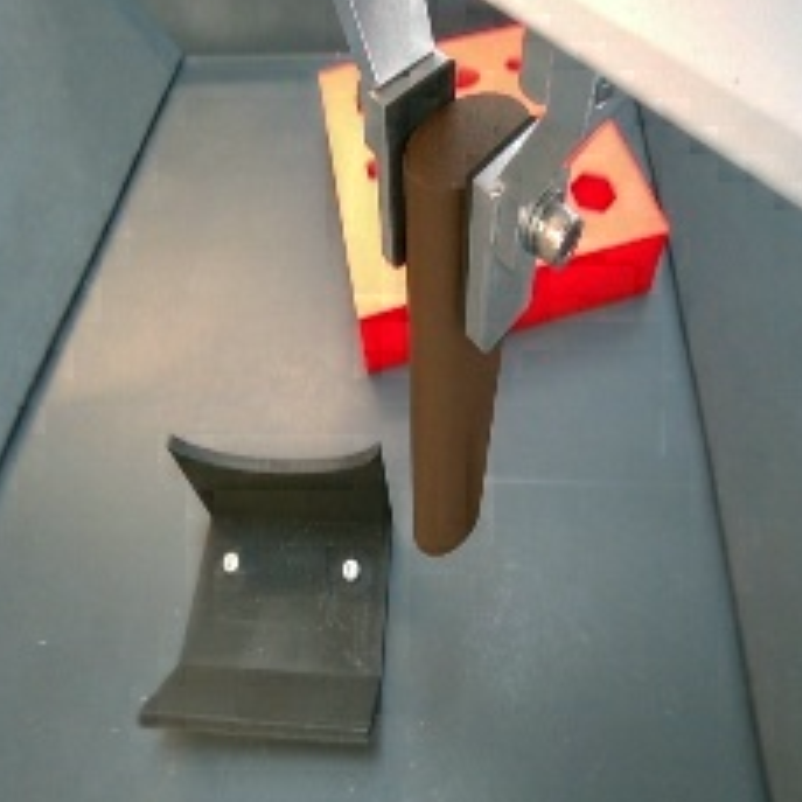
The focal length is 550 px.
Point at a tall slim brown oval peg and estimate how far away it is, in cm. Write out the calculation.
Location: (453, 383)
Opposite edges: (420, 546), (470, 100)
Apparent size = √((470 - 420)² + (546 - 100)²) = 449 px
Physical size ≈ 15.2 cm
Distance from the camera = focal length · physical size / apparent size = 550 · 15.2 / 449 = 18.6 cm
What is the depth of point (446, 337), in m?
0.158
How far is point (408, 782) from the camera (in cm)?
29.2
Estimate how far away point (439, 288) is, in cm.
14.5
